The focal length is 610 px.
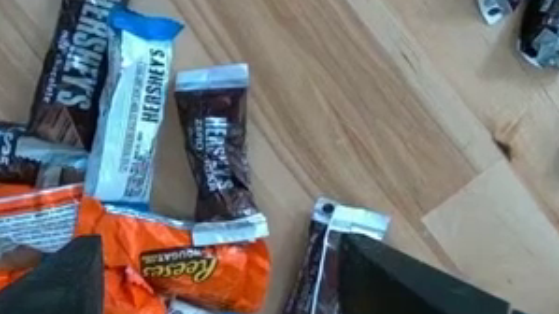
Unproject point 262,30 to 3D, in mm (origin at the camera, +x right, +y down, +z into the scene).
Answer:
(-8, -55, 266)

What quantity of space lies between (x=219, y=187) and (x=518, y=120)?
0.134m

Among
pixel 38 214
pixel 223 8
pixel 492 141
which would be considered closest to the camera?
pixel 38 214

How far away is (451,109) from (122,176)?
145 millimetres

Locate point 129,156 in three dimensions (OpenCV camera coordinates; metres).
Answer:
(-0.062, 0.000, 0.246)

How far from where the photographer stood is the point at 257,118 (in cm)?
26.9

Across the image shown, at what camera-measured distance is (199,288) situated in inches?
10.06

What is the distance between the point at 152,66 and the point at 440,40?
4.92 inches

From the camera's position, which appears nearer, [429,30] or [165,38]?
[165,38]

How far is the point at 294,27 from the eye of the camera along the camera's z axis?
26.8cm

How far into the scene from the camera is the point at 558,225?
29.2cm

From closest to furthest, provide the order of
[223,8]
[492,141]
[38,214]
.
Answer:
[38,214] → [223,8] → [492,141]

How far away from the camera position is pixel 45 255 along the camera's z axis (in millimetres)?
249

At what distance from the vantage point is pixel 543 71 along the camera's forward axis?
0.285 metres

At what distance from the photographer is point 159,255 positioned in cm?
24.7

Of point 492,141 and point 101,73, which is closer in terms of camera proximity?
point 101,73

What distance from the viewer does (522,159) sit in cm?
28.7

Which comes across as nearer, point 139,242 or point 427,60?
point 139,242

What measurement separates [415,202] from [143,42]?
138mm

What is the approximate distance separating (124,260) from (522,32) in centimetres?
19.4

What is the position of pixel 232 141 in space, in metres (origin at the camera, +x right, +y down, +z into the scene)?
(-0.020, -0.007, 0.255)

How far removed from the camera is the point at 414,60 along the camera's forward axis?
277mm

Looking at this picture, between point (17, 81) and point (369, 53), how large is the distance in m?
0.154
